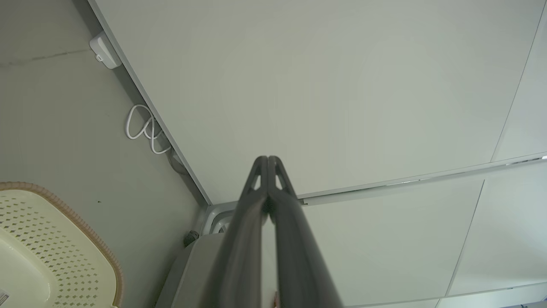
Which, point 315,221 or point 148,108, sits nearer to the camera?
point 148,108

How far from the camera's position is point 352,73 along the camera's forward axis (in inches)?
24.34

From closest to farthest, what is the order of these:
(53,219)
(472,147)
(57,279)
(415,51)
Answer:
1. (53,219)
2. (57,279)
3. (415,51)
4. (472,147)

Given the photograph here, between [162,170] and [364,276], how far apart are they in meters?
1.18

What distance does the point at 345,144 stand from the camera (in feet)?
2.42

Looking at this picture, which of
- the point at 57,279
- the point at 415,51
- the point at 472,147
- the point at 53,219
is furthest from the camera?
the point at 472,147

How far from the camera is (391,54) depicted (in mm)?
586

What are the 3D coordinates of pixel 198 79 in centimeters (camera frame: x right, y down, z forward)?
(-23.3, -21.3, 64.3)

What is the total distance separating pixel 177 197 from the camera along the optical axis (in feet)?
2.71

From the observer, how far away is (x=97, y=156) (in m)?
0.54

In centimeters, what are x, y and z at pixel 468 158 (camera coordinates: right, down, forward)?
(72.8, 3.7, 74.9)

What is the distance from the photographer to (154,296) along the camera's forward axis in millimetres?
621

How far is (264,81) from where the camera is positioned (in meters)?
0.64

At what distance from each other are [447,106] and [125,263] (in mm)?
1075

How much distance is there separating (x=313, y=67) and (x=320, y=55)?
0.04 m

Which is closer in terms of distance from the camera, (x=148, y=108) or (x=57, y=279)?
(x=57, y=279)

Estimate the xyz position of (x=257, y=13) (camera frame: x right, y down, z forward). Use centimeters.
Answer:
(-4.1, -36.0, 54.9)

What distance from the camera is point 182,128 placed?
73.1 centimetres

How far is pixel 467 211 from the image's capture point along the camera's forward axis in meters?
0.87

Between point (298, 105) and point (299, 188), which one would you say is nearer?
point (298, 105)

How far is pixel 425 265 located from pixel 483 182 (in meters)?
0.57

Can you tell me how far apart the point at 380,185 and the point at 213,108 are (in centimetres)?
69.7

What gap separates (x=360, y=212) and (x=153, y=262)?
808mm
